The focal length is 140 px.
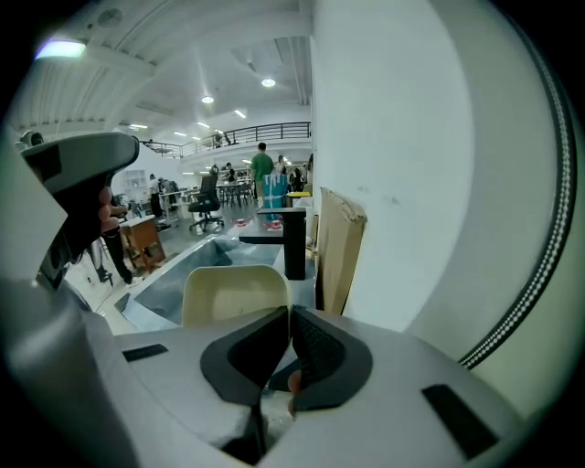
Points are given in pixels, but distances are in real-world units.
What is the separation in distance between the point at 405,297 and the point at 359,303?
7.7 centimetres

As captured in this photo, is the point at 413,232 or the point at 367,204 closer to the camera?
the point at 413,232

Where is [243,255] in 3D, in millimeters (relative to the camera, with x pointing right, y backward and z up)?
(-221, -605, -94)

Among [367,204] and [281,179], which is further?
[281,179]

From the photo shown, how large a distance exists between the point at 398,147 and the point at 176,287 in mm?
623

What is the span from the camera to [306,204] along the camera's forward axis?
215.1 centimetres

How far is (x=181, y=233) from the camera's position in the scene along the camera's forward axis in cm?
238.1

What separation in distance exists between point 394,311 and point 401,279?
22mm

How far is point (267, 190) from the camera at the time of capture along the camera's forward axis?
259.7 cm

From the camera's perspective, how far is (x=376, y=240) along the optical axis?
0.108m

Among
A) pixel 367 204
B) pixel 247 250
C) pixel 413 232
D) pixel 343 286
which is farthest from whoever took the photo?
pixel 247 250

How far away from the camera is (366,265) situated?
122 millimetres

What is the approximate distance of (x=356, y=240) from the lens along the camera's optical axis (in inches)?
5.49

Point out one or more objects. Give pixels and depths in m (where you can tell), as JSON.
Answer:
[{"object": "dish", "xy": [236, 295]}, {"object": "black faucet", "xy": [292, 242], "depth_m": 0.310}]

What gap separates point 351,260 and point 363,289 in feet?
0.122

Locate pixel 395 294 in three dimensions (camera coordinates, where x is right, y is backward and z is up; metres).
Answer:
(0.067, -0.073, -0.039)

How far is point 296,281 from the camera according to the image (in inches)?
13.68

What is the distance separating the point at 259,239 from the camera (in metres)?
0.295
